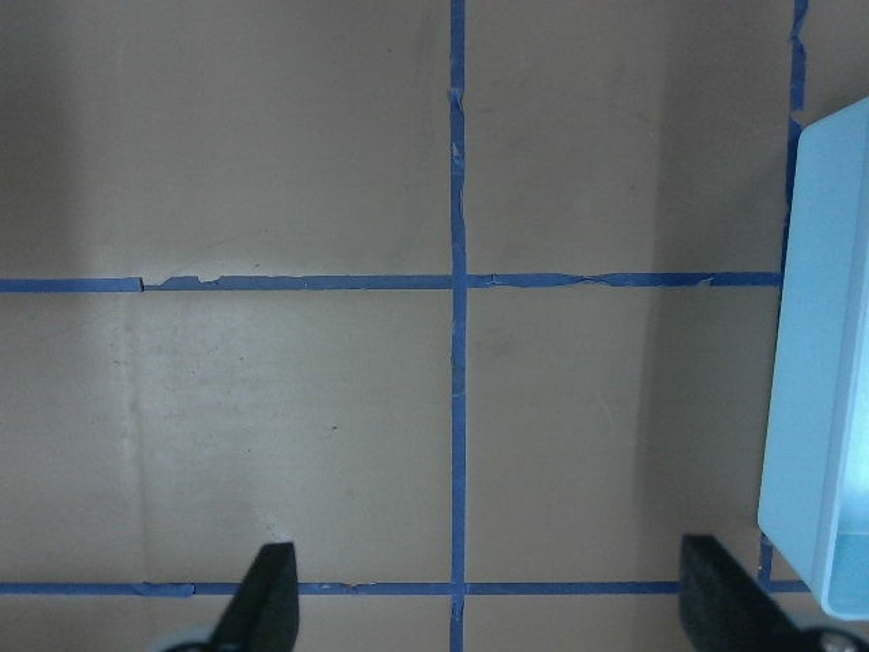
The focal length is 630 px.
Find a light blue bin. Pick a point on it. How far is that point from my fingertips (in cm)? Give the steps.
Where the fingertips would meet: pixel (483, 553), depth ≈ 16.0 cm
Light blue bin: pixel (812, 515), depth ≈ 39.6 cm
Forward = object depth - fingertip depth = 39.6 - 16.0 = 23.6 cm
Right of the fingertips ≈ 22.4 cm
Down from the fingertips ≈ 6.2 cm
Straight-line distance = √(forward² + right² + down²) = √(23.6² + 22.4² + 6.2²) = 33.1 cm
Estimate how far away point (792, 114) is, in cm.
43.7
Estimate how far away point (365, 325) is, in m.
0.461
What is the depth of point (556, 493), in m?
0.478
